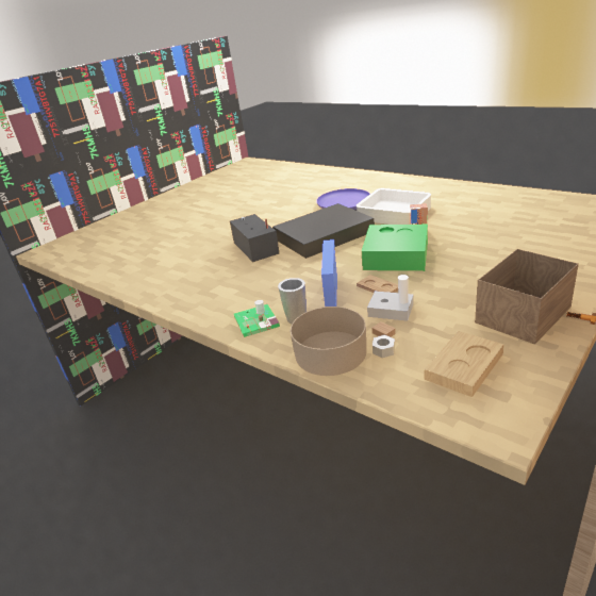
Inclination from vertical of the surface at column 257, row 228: 90°
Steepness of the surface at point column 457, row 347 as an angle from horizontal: 0°
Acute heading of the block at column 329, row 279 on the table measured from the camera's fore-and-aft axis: 8°
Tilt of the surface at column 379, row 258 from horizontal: 90°
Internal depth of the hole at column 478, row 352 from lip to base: 0.2 inches
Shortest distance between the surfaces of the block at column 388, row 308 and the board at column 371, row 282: 0.5 inches
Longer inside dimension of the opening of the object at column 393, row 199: 6.3 inches
